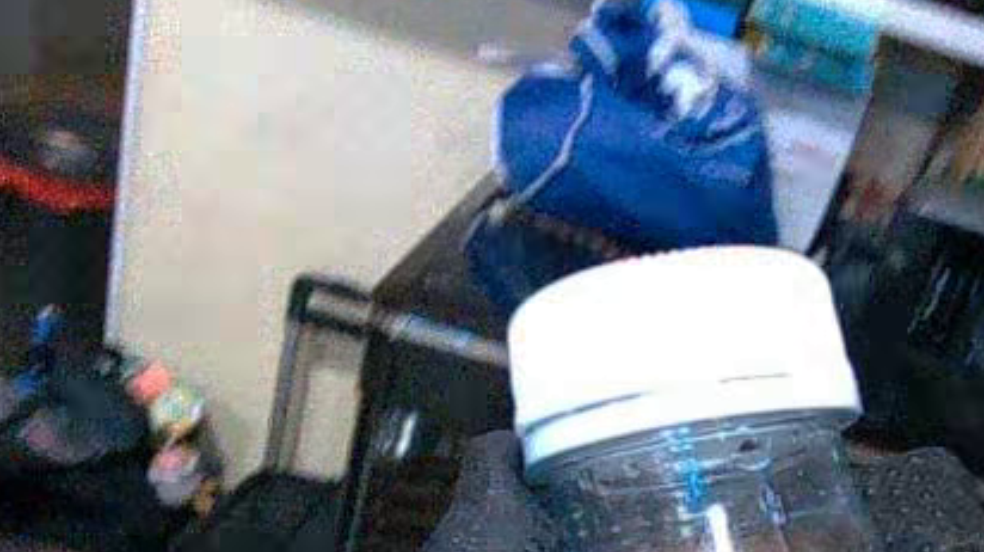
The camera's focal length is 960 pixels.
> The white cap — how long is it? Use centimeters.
3.0cm
